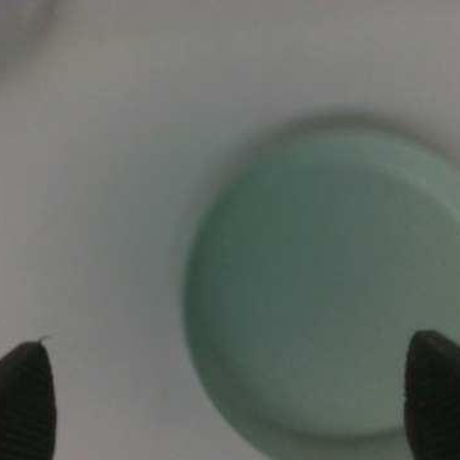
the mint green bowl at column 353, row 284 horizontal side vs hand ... right
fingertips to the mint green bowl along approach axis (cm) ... 19
